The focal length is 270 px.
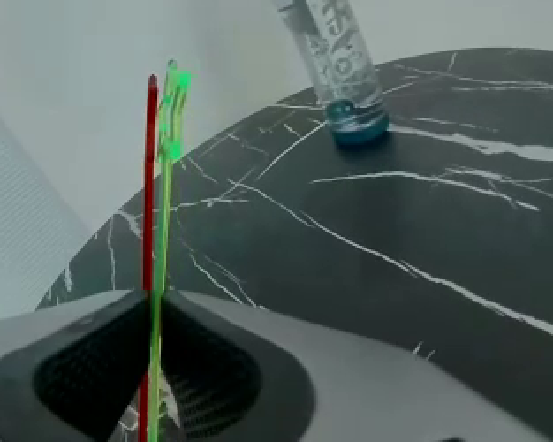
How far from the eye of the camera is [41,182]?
84.5 cm

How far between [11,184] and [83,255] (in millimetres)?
838

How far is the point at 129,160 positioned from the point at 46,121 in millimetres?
394

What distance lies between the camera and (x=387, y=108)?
1.146 feet

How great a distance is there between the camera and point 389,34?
47.9 cm

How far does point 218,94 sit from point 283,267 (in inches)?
21.14

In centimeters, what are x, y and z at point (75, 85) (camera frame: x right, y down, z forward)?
(-60.5, -41.6, 59.3)

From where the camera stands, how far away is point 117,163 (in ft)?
2.64

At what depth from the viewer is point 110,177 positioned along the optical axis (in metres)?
0.85

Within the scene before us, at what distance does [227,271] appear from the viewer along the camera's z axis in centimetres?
25.5

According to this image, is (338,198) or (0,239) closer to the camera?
(338,198)

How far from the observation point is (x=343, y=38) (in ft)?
0.77

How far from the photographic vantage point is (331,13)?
219 mm

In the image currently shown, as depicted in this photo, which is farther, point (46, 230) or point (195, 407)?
point (46, 230)

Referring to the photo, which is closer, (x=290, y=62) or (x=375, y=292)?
(x=375, y=292)

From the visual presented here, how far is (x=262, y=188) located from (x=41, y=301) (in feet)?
1.22

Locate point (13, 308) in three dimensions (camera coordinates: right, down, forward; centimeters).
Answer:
(-101.2, 44.6, 75.3)

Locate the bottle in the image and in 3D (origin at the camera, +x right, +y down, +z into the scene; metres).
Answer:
[318, 27], at (0.055, -0.179, 0.230)
